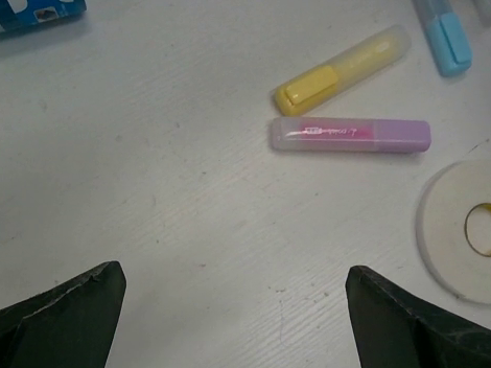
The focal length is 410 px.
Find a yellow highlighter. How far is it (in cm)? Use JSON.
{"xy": [342, 71], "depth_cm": 29.7}
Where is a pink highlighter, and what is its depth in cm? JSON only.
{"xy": [350, 135], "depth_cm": 29.1}
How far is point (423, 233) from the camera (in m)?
0.302
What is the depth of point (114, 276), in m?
0.145
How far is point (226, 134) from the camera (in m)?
0.292
